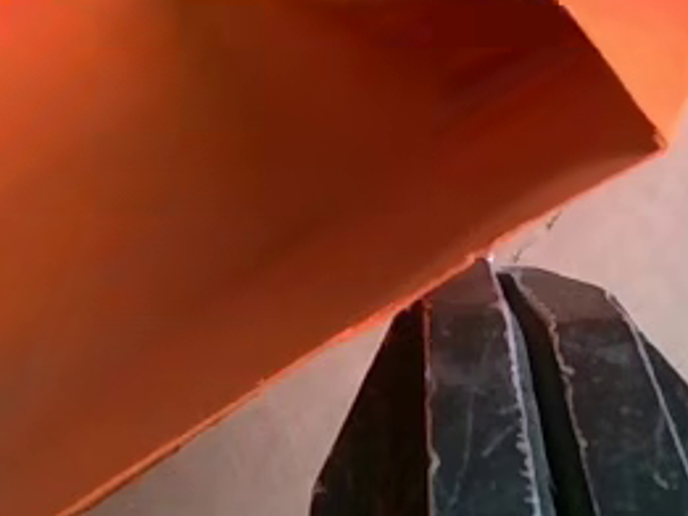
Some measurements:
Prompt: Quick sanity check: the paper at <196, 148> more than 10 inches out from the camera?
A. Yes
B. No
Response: B.

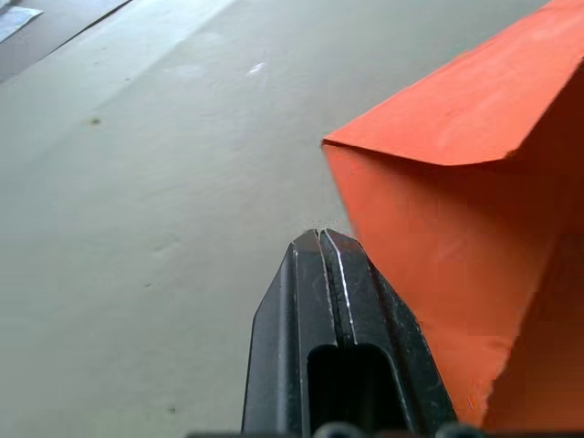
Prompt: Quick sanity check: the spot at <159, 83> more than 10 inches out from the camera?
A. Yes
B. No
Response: B.

